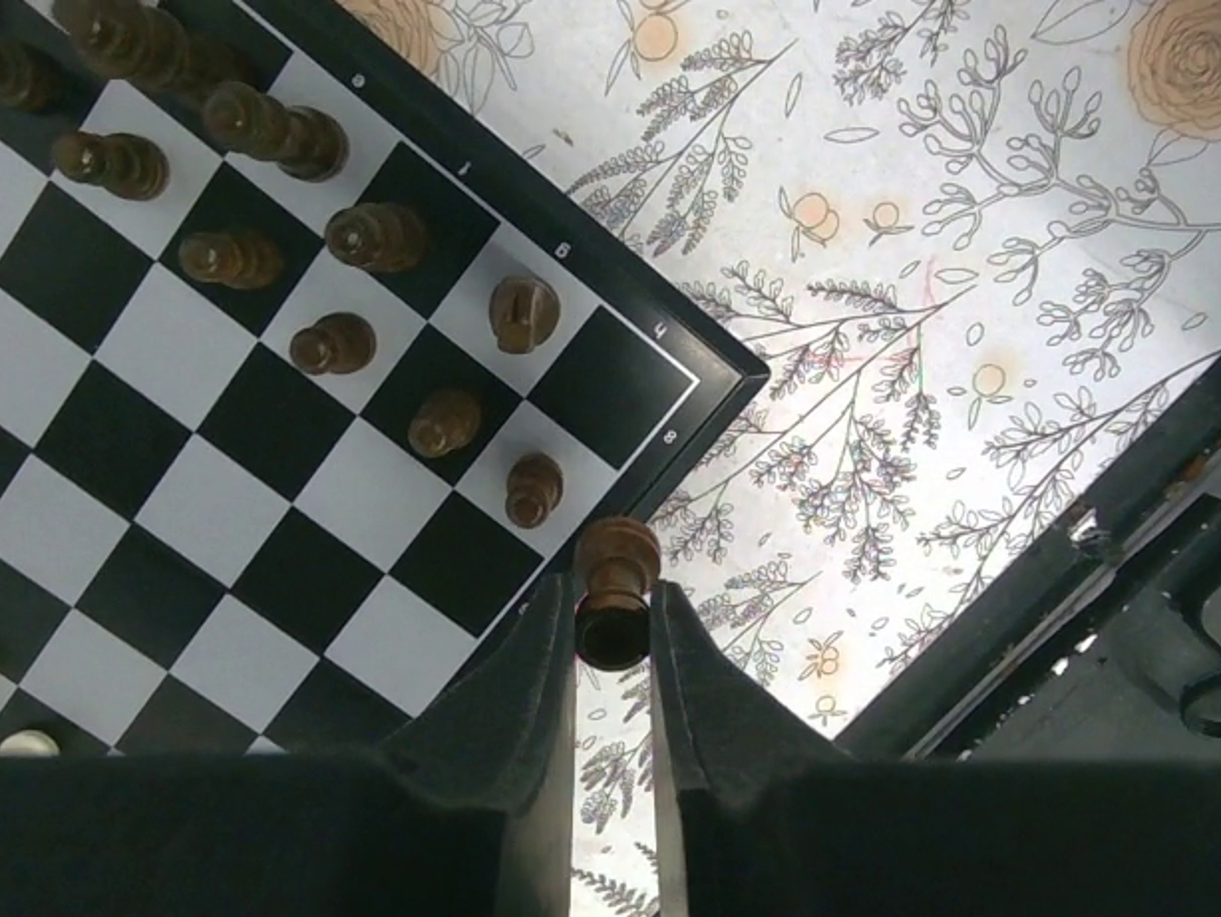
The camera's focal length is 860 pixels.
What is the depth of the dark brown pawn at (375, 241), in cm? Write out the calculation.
Physical span ≈ 1.4 cm
Opposite edges: (375, 203), (375, 271)
Span in pixels = 271 - 203 = 68 px
Distance from the camera = focal length * physical span / span in pixels = 860 * 1.4 / 68 = 17.7 cm
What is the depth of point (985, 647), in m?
0.265
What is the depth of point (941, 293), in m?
0.234
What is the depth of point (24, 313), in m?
0.219
